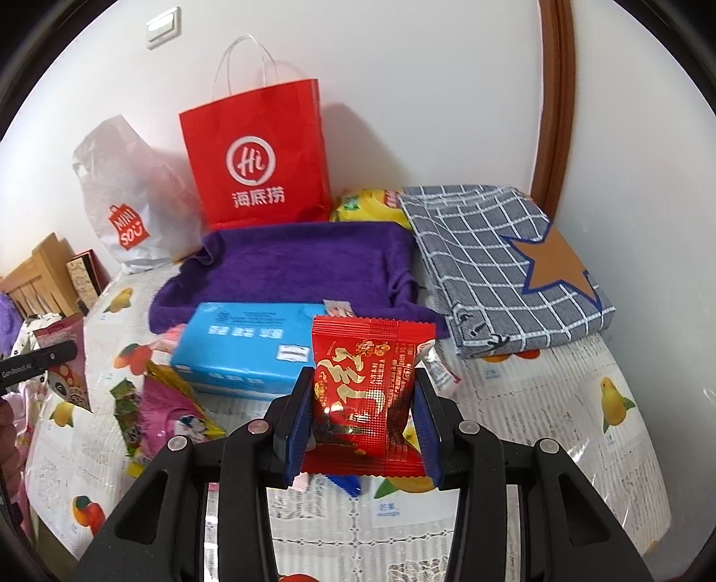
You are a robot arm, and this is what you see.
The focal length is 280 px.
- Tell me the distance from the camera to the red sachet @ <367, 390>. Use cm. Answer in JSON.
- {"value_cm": 9.8}
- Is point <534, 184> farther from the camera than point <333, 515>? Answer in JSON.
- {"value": true}
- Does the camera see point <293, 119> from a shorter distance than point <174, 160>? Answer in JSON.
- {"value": true}
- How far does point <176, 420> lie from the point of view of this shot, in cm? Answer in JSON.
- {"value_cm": 16.9}
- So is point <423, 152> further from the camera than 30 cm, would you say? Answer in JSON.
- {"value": true}
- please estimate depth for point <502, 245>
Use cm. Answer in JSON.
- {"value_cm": 38.6}
